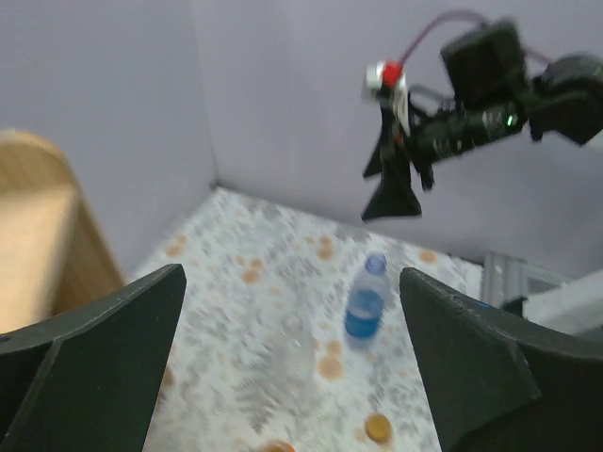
To grasp the bottle seen at x=369, y=294, what opening width is needed? I need it in cm. A rough figure will do.
Answer: ~6 cm
Camera-to-bottle seen at x=369, y=294 range? I need it in cm. A rough figure will do.
Answer: ~59 cm
